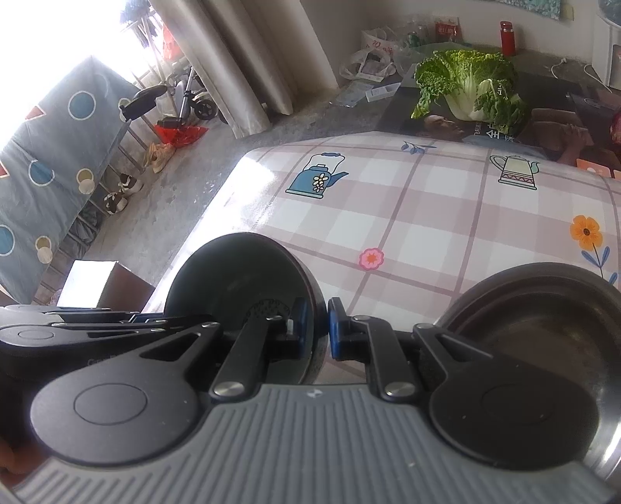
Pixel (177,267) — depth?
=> 0.34m.
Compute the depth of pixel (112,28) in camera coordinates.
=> 1.33m.
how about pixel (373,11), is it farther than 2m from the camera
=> No.
